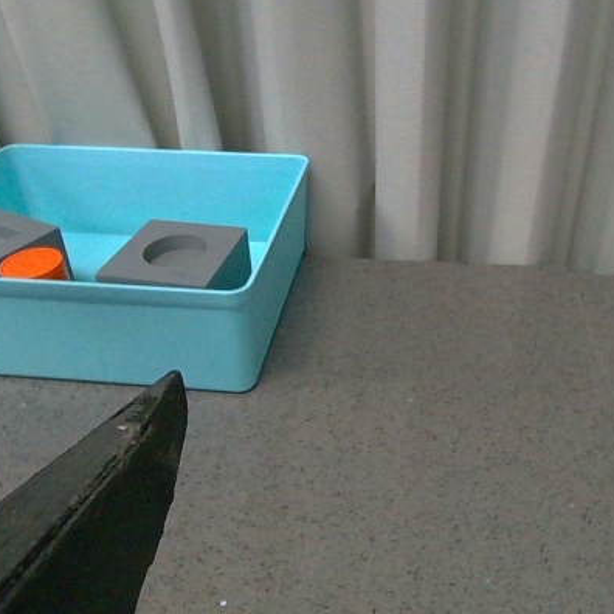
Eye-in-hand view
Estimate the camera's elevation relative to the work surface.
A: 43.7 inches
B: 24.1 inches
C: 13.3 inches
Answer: C: 13.3 inches
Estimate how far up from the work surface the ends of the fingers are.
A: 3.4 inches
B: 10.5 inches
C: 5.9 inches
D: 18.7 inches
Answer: B: 10.5 inches
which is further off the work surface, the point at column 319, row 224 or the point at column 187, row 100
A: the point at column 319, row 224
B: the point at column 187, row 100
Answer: B: the point at column 187, row 100
